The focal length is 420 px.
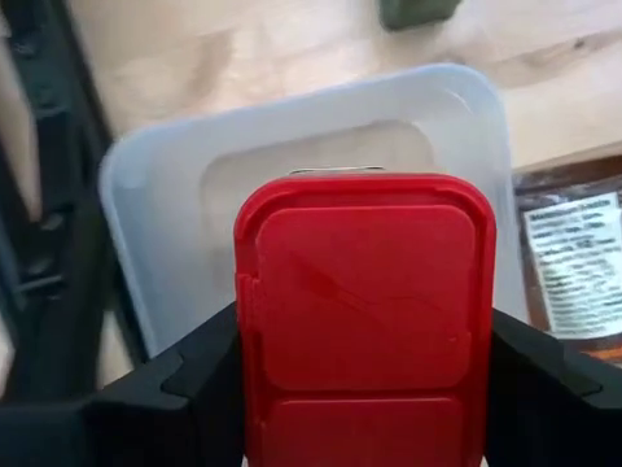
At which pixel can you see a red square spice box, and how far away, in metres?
(364, 299), 0.076 metres

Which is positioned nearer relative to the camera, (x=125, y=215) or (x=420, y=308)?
(x=420, y=308)

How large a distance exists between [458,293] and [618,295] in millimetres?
159

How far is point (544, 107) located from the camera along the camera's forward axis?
7.26 inches

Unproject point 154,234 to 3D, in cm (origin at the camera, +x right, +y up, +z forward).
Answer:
(-5.5, 0.0, 14.7)

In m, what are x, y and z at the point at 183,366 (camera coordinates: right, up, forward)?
(-0.020, -0.021, 0.066)

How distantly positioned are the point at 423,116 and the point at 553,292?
0.389ft

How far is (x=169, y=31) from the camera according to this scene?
0.625 ft

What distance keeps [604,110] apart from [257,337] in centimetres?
18.9

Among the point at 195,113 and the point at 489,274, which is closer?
the point at 489,274

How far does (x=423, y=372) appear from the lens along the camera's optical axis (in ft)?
0.255

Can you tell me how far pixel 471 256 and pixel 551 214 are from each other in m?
0.140

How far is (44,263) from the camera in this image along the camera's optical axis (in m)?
0.150

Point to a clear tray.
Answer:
(154, 195)

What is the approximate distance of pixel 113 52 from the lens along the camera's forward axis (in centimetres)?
19.4

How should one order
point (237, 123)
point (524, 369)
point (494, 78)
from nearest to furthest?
point (524, 369)
point (237, 123)
point (494, 78)

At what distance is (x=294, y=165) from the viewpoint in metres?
0.193

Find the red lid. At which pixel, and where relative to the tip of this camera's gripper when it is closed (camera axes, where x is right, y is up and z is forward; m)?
(271, 339), offset (-0.018, 0.001, -0.032)

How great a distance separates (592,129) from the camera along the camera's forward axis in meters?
0.185

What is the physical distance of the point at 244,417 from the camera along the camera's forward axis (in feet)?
0.262
